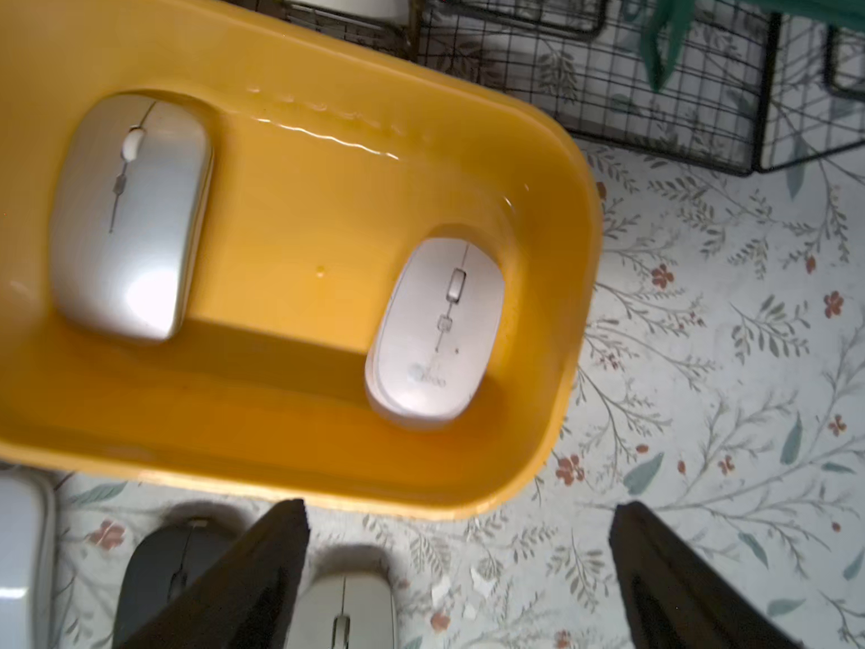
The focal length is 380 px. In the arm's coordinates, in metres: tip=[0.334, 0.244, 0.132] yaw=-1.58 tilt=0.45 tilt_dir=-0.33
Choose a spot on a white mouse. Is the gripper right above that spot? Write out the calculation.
White mouse: at (428, 355)
Spot straight below the gripper: (436, 402)
Offset right in the picture ≈ -0.003 m
Offset up in the picture ≈ 0.023 m
Picture right, in the arm's axes = (cos(yaw), sin(yaw)) = (cos(-1.58), sin(-1.58)) = (-0.009, -1.000)
Picture up, in the arm's axes = (-sin(yaw), cos(yaw)) = (1.000, -0.009)
Move = offset right * picture right + offset up * picture up = -0.003 * (-0.009, -1.000) + 0.023 * (1.000, -0.009) = (0.023, 0.003) m
New position = tip + move = (0.334, 0.244) + (0.023, 0.003) = (0.357, 0.247) m
Distance to move = sqrt(0.023^2 + 0.003^2) = 0.023 m
Lined up (within 0.02 m)? 0.023 >= 0.02, so no
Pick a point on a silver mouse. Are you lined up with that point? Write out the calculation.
Silver mouse: at (125, 222)
Spot straight below the gripper: (436, 402)
Offset right in the picture ≈ -0.139 m
Offset up in the picture ≈ 0.081 m
Picture right, in the arm's axes = (cos(yaw), sin(yaw)) = (cos(-1.58), sin(-1.58)) = (-0.009, -1.000)
Picture up, in the arm's axes = (-sin(yaw), cos(yaw)) = (1.000, -0.009)
Move = offset right * picture right + offset up * picture up = -0.139 * (-0.009, -1.000) + 0.081 * (1.000, -0.009) = (0.082, 0.138) m
New position = tip + move = (0.334, 0.244) + (0.082, 0.138) = (0.416, 0.382) m
Distance to move = sqrt(0.082^2 + 0.138^2) = 0.161 m
Lined up (within 0.02 m)? 0.161 >= 0.02, so no
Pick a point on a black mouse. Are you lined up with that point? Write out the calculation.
Black mouse: at (182, 549)
Spot straight below the gripper: (436, 402)
Offset right in the picture ≈ -0.129 m
Offset up in the picture ≈ -0.072 m
Picture right, in the arm's axes = (cos(yaw), sin(yaw)) = (cos(-1.58), sin(-1.58)) = (-0.009, -1.000)
Picture up, in the arm's axes = (-sin(yaw), cos(yaw)) = (1.000, -0.009)
Move = offset right * picture right + offset up * picture up = -0.129 * (-0.009, -1.000) + (-0.072) * (1.000, -0.009) = (-0.071, 0.130) m
New position = tip + move = (0.334, 0.244) + (-0.071, 0.130) = (0.263, 0.374) m
Distance to move = sqrt((-0.071)^2 + 0.130^2) = 0.148 m
Lined up (within 0.02 m)? 0.148 >= 0.02, so no
